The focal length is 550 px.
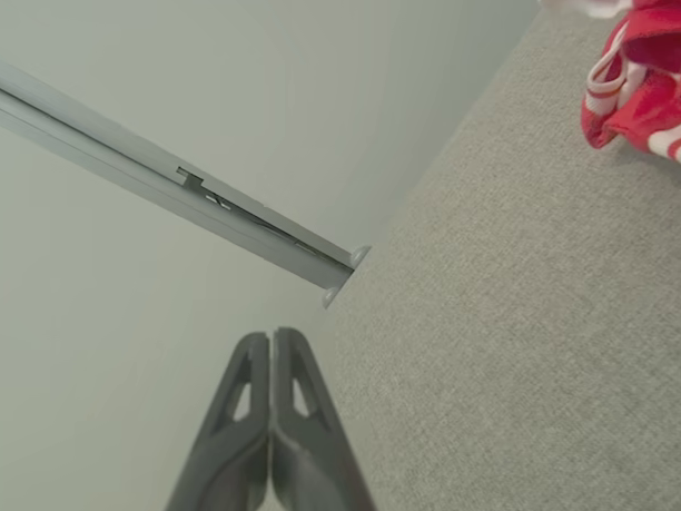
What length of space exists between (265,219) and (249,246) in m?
0.04

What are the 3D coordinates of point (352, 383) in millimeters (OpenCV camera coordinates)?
(7, 85, 362)

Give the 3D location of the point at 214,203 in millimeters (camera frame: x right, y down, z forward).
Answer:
(-165, -67, 705)

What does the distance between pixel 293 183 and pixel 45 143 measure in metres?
0.31

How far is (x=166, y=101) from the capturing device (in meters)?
0.65

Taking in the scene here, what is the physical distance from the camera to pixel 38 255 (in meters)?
0.68

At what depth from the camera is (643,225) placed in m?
0.23

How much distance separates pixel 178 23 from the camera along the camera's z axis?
619mm

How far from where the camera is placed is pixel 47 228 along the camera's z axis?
675 mm

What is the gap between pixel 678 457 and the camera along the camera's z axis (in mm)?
168

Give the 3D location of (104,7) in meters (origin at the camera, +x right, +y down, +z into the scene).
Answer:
(-0.262, -0.275, 0.597)

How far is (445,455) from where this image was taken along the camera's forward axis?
0.24 metres

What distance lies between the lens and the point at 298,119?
68.3 cm

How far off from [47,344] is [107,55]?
404 millimetres

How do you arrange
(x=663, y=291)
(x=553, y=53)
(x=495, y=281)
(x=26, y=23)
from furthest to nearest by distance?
(x=26, y=23) → (x=553, y=53) → (x=495, y=281) → (x=663, y=291)

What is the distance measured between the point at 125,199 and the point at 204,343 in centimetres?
23.5

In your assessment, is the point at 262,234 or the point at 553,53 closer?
the point at 553,53

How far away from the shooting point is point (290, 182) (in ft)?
2.33

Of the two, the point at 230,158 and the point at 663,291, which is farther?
the point at 230,158

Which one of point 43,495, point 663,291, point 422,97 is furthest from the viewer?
point 43,495

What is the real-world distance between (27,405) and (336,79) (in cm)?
64.1

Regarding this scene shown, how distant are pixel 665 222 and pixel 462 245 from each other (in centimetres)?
12.8

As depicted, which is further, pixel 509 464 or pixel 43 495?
pixel 43 495
